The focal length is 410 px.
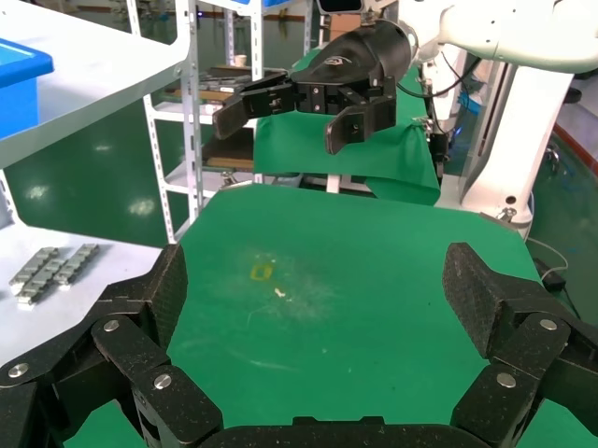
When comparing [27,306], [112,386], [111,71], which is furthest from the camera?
[27,306]

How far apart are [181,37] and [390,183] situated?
1055mm

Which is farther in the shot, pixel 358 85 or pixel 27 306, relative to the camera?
pixel 27 306

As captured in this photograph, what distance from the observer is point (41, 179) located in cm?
261.1

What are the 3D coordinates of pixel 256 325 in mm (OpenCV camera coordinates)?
(-58, 137, 547)

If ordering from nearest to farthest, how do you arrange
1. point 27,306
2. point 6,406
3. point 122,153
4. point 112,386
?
1. point 6,406
2. point 112,386
3. point 27,306
4. point 122,153

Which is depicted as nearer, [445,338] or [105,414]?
[105,414]

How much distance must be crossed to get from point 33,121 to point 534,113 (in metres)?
1.922

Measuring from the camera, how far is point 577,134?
3695 mm

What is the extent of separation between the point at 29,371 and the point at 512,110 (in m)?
2.030

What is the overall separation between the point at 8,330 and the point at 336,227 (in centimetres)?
58.6

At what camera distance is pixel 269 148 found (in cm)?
143.4

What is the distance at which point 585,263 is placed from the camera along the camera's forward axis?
7.628ft

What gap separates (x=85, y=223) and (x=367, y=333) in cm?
213.2

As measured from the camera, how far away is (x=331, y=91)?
358mm

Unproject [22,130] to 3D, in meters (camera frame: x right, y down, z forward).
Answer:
(-0.244, -0.083, 0.349)

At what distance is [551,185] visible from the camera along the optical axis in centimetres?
318.5

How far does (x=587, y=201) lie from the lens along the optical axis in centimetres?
298.2

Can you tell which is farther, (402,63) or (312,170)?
(312,170)

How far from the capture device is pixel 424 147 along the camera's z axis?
1.404 metres

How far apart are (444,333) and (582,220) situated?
9.007 feet

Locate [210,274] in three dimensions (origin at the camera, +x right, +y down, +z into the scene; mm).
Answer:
(-137, 79, 624)

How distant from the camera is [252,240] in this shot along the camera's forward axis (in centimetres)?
71.2
